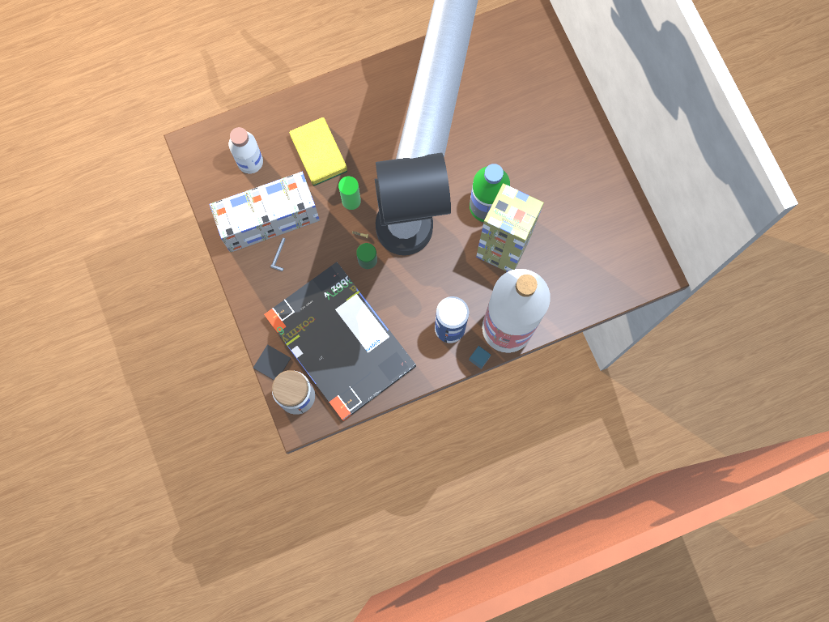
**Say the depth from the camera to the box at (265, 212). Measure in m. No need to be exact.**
1.7

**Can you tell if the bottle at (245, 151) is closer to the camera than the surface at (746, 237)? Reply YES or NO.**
NO

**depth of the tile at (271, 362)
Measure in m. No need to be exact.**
1.7

